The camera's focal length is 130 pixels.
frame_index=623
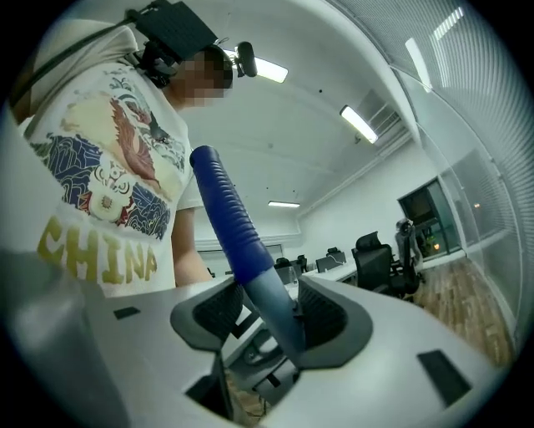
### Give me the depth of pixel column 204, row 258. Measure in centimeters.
449 cm or so.

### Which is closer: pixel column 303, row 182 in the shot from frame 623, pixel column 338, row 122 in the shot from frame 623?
pixel column 338, row 122 in the shot from frame 623

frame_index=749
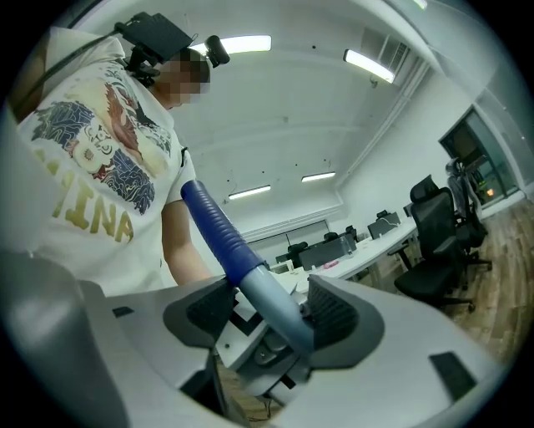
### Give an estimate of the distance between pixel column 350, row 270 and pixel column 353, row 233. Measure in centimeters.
Looks like 415 cm.

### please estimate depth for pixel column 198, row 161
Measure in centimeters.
Depth: 291 cm.

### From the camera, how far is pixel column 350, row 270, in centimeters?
Around 94 cm.

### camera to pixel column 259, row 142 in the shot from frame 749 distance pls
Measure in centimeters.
Roughly 298 cm from the viewpoint.

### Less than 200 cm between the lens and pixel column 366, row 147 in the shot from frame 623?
nope

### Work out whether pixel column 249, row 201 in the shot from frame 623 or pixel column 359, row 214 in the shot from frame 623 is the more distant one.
Pixel column 249, row 201 in the shot from frame 623 sits farther back.

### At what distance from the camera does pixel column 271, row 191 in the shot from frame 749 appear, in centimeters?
It's roughly 521 cm from the lens.

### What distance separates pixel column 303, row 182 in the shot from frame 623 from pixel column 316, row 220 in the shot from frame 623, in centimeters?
I'd say 183 cm.

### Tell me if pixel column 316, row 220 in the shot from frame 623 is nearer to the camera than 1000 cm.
yep

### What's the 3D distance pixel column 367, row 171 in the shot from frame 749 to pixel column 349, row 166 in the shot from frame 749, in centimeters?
Just about 75 cm.

